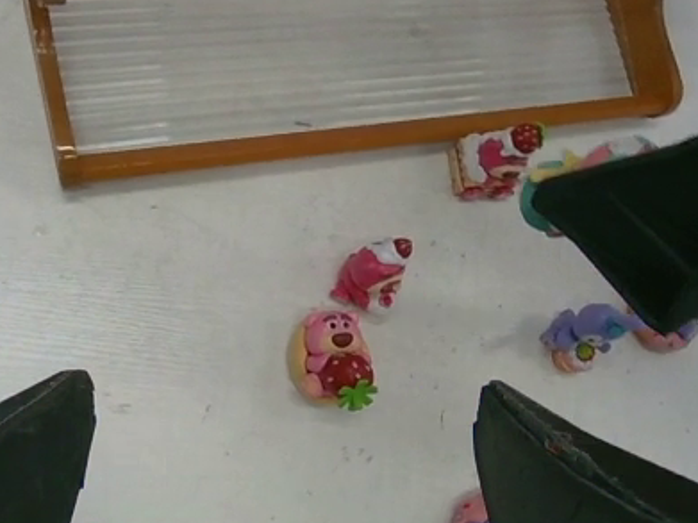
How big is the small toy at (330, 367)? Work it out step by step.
Real size ≈ 6.0 cm
Edges: (320, 311), (337, 404)
Size in the image = √((337 - 320)² + (404 - 311)²) = 95 px
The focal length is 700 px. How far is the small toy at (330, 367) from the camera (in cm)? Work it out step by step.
Distance = focal length × real size / size in the image = 700 × 6.0 / 95 = 44.2 cm
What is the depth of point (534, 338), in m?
0.528
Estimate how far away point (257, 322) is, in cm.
46.4
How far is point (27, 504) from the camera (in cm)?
11.5
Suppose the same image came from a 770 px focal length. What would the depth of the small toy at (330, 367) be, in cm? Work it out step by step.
Distance = focal length × real size / size in the image = 770 × 6.0 / 95 = 48.6 cm
